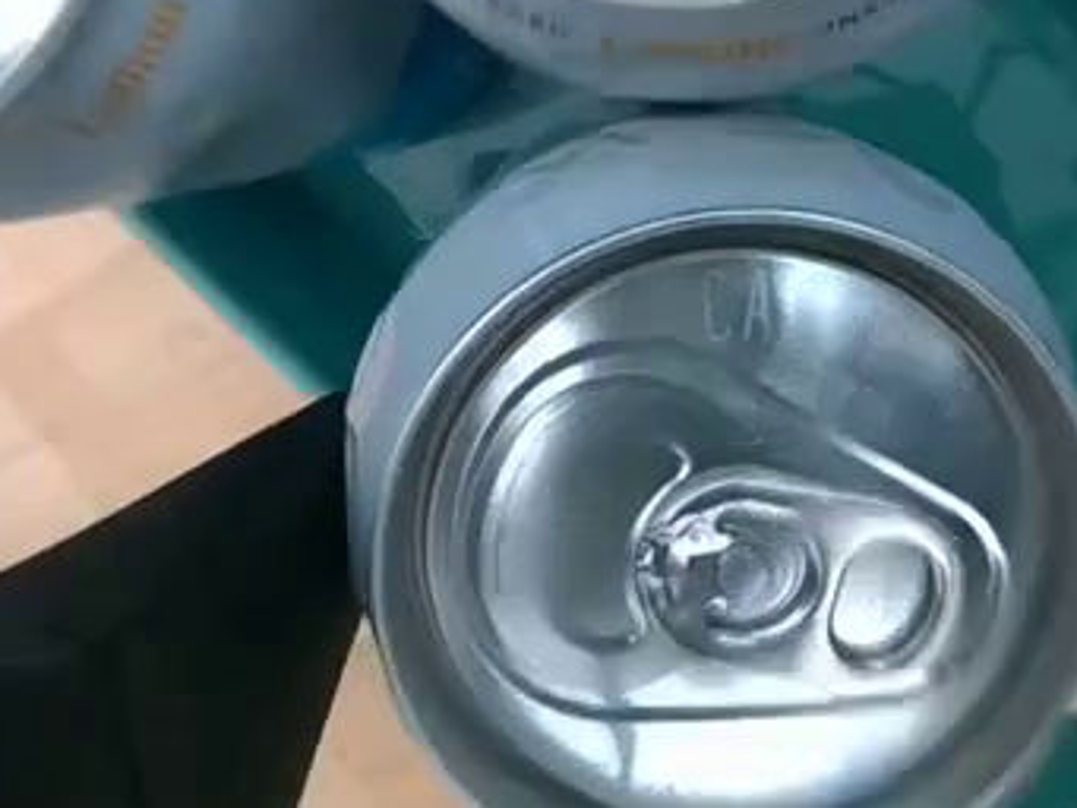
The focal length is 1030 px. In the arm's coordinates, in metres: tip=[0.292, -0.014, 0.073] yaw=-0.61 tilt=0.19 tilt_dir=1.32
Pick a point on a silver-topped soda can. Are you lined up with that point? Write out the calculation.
Silver-topped soda can: pixel (715, 522)
Spot straight below the gripper: (703, 439)
Gap right in the image: about 0.000 m
Gap up in the image: about 0.006 m (measured parallel to the ground, though from here the point appears below the landing spot)
Image right, in the arm's axes = (cos(yaw), sin(yaw)) = (cos(-0.61), sin(-0.61)) = (0.820, -0.573)
Image up, in the arm's axes = (-sin(yaw), cos(yaw)) = (0.573, 0.820)
Move = gap right * image right + gap up * image up = 0.000 * (0.820, -0.573) + 0.006 * (0.573, 0.820) = (0.003, 0.005) m
New position = tip + move = (0.292, -0.014) + (0.003, 0.005) = (0.295, -0.009) m
Length of the move = sqrt(0.003^2 + 0.005^2) = 0.006 m
Lined up (within 0.02 m)? 0.006 < 0.02, so yes
